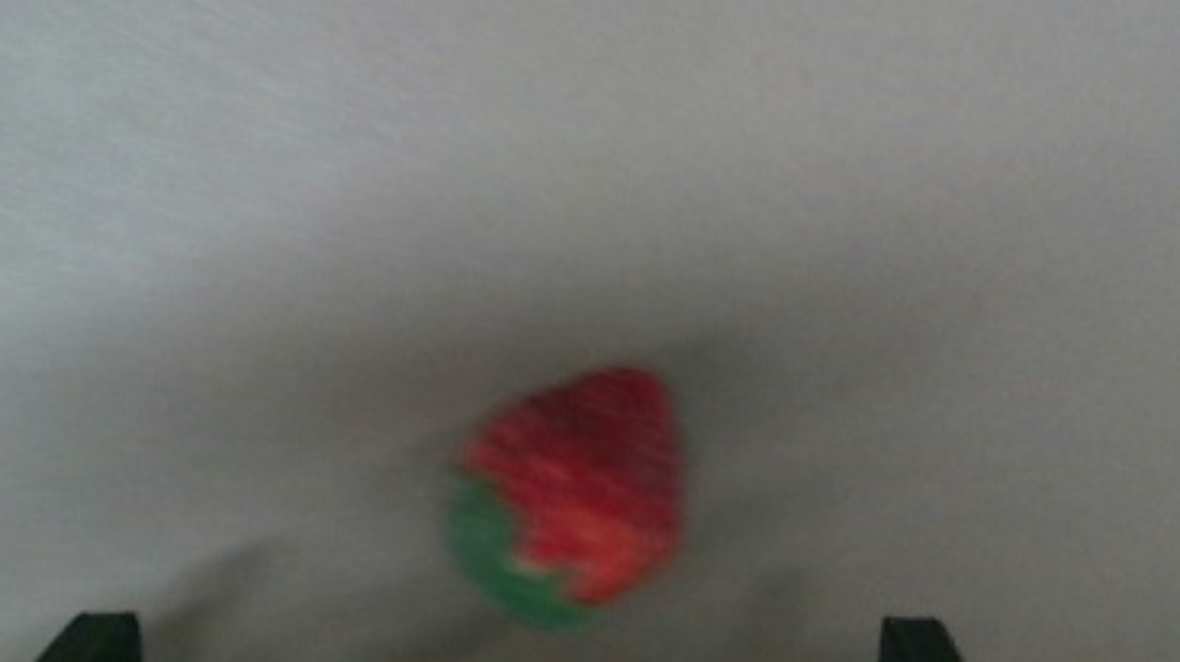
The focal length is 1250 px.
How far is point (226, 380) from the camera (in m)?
0.18
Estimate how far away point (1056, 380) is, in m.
0.21
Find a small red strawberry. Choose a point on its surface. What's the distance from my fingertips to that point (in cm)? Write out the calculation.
Where the fingertips would meet: pixel (513, 645), depth ≈ 16.4 cm
Small red strawberry: pixel (570, 480), depth ≈ 17.4 cm
Ahead = object depth - fingertip depth = 17.4 - 16.4 = 1.0 cm
Right of the fingertips ≈ 0.7 cm
Down from the fingertips ≈ -2.0 cm
Distance = sqrt(ahead^2 + right^2 + down^2) = sqrt(1.0^2 + 0.7^2 + (-2.0)^2) = 2.3 cm
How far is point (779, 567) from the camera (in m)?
0.20
